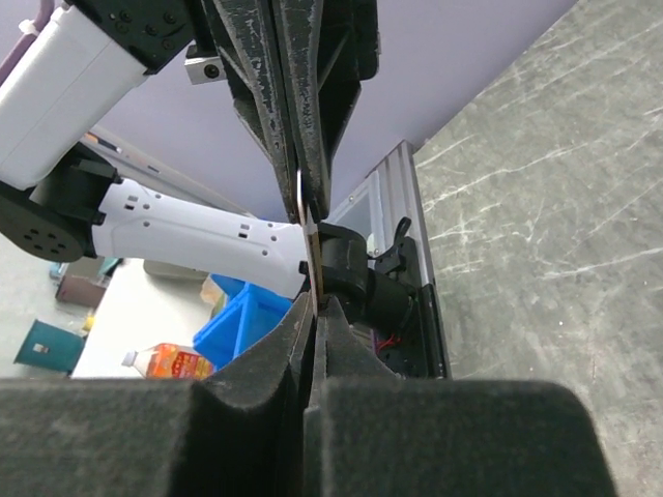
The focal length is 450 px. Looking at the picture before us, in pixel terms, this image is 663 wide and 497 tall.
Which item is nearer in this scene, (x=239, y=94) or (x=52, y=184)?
(x=239, y=94)

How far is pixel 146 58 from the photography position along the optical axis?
0.859 feet

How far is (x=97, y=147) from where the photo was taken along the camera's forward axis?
711mm

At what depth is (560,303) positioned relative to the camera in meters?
0.371

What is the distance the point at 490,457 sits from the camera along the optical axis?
0.097ft

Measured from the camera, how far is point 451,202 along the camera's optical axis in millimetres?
549

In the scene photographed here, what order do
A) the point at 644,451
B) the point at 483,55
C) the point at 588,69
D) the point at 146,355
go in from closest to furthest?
the point at 644,451
the point at 588,69
the point at 483,55
the point at 146,355

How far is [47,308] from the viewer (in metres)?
2.632

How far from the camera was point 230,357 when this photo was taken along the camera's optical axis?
2.462 ft

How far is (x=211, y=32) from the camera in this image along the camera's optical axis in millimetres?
167

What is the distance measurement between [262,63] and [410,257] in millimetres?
453

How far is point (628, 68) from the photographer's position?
41.3cm

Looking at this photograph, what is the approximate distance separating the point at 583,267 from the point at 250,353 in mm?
354

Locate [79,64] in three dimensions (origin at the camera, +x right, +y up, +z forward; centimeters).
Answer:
(-15.3, 11.2, 27.2)

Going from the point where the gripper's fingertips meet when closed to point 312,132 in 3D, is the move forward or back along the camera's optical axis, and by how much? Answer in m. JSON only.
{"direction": "back", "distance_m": 0.022}

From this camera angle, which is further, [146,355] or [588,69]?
[146,355]

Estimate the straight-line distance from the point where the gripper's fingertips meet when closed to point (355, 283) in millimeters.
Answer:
296

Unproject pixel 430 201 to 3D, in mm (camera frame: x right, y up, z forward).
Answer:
(129, 61, 585)

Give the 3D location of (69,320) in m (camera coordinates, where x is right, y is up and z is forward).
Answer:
(-1.551, -0.427, 2.666)

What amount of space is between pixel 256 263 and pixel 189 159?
0.415m

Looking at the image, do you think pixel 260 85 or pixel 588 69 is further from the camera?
pixel 588 69

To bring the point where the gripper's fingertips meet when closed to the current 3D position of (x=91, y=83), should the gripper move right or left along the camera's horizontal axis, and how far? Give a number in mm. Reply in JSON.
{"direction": "left", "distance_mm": 147}

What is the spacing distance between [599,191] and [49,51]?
1.386ft

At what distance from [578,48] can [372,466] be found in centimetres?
56.9

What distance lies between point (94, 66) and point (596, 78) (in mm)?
444

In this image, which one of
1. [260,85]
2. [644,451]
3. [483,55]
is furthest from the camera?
[483,55]

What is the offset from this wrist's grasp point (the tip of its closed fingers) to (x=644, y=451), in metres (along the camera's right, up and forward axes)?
(0.202, -0.111, 0.130)
